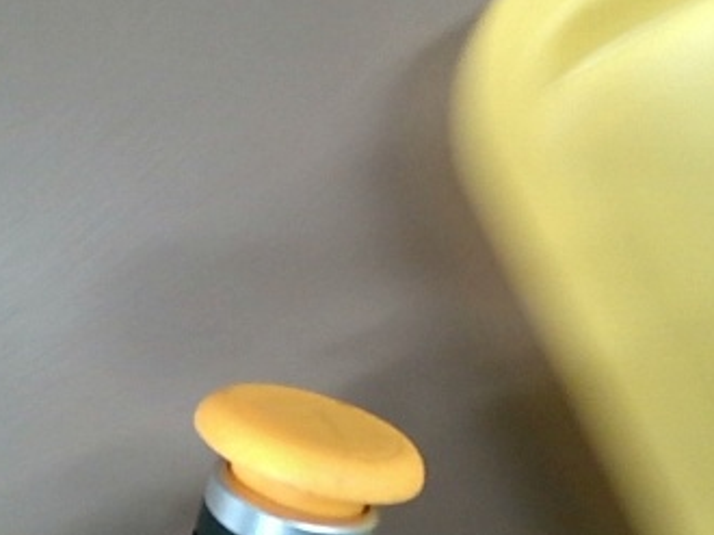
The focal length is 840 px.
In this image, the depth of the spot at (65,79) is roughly 20.1 centimetres.
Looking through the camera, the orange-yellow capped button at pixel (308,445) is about 13.5 centimetres away.
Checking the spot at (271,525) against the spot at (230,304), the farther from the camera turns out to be the spot at (230,304).
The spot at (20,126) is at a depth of 20.0 centimetres.
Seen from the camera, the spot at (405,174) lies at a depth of 20.6 centimetres.
